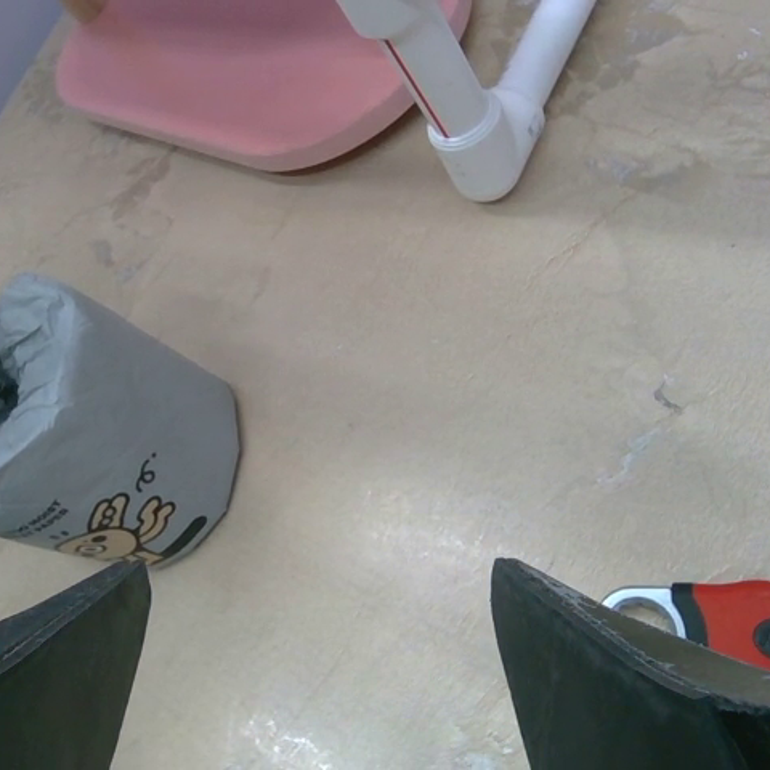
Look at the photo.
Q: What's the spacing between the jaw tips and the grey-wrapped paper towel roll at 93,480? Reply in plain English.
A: 16.7 centimeters, roughly.
